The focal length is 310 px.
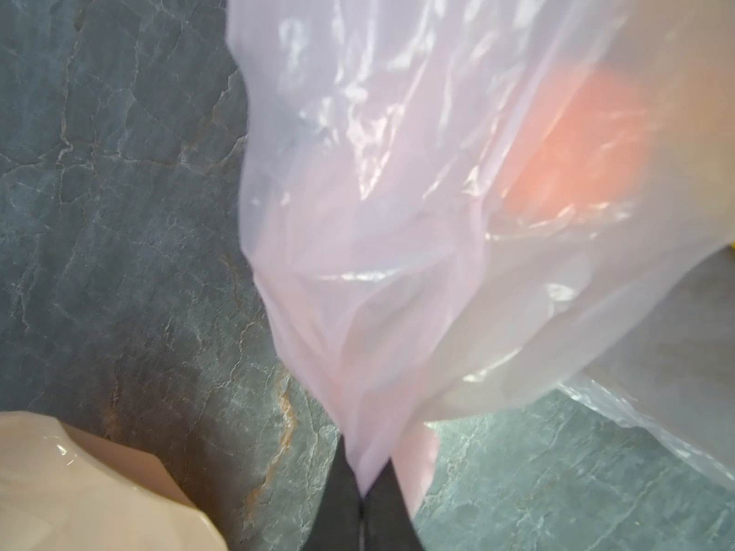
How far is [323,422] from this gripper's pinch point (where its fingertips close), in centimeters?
9.4

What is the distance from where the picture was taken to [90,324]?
0.18 m

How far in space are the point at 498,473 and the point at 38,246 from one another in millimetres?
292

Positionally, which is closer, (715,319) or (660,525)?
(715,319)

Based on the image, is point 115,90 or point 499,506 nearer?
point 115,90

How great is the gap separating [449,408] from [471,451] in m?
0.03

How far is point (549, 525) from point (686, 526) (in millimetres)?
71

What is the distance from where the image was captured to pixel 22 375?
188mm

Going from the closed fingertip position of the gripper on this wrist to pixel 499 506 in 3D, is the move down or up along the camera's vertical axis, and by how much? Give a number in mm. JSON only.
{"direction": "down", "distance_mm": 74}

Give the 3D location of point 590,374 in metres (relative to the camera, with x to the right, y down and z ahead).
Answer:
(0.115, 0.048, 0.167)

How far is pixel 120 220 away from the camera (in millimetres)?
168

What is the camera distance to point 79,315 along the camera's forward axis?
17.8 centimetres

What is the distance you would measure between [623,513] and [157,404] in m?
0.28

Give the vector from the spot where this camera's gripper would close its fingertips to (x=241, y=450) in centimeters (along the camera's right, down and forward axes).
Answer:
(-7.2, 5.0, 9.2)

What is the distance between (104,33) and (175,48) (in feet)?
0.13

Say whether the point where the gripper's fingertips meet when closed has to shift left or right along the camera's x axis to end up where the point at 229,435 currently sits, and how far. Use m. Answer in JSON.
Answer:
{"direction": "left", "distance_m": 0.079}

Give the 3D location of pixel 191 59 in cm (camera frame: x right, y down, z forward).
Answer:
(-8.9, -10.3, 15.2)

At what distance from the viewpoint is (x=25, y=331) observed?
18.2 cm

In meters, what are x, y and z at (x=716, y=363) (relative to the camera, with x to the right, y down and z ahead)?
(0.174, 0.041, 0.162)

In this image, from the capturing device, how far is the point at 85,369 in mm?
184

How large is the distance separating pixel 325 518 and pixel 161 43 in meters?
0.20

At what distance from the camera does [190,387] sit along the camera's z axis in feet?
0.60

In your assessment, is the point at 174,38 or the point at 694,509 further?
the point at 694,509

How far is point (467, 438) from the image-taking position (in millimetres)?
177

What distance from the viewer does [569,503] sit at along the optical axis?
0.18 meters
